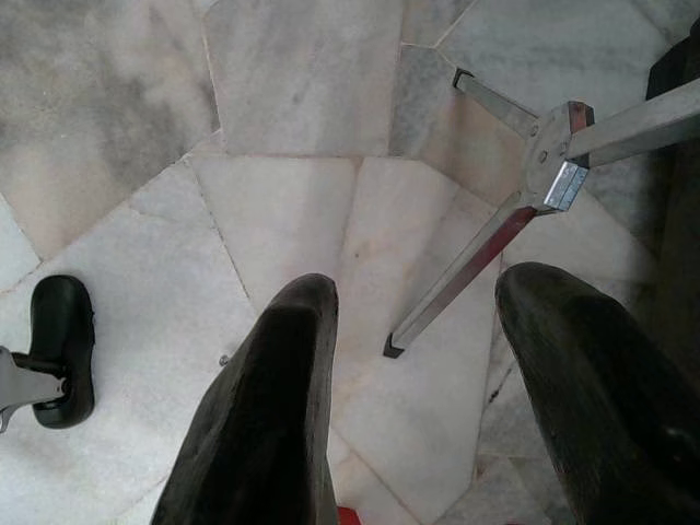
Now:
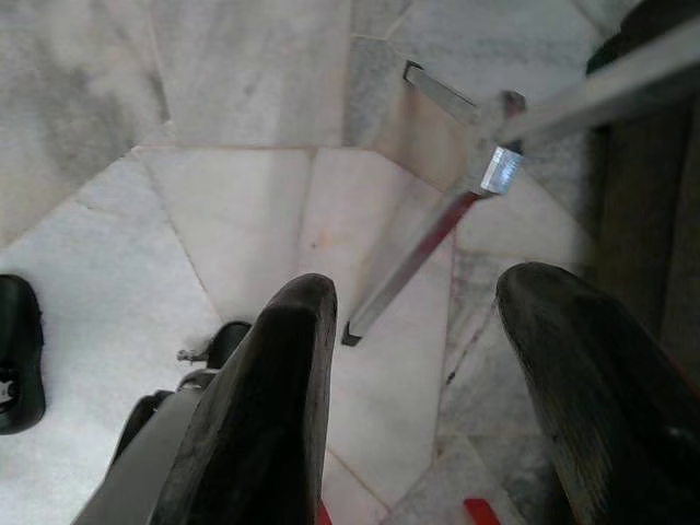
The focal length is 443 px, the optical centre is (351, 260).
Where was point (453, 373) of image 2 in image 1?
[496, 391]
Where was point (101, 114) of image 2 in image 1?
[155, 122]
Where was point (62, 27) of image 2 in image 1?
[123, 39]
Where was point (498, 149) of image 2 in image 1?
[565, 163]
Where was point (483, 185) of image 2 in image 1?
[547, 201]
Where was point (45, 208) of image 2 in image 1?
[100, 212]
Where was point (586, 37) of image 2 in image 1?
[650, 43]
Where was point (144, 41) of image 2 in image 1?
[198, 51]
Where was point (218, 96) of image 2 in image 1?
[267, 105]
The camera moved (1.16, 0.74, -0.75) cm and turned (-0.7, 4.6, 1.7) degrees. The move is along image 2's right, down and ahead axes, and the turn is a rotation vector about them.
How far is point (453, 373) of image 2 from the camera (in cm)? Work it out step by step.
Match in image 1: (496, 391)
Lens distortion: small
With the camera's turn undone = (496, 391) rotated by (0.7, -4.6, -1.7) degrees = (461, 379)
Disparity in x = 461 - 453 = 8 px, too small to triangulate
Depth: about 69.3 cm
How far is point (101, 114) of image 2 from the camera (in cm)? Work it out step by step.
Match in image 1: (155, 122)
Lens distortion: small
With the camera's turn undone = (155, 122) rotated by (0.7, -4.6, -1.7) degrees = (106, 117)
Disparity in x = 106 - 101 = 5 px, too small to triangulate
Depth: about 58.1 cm
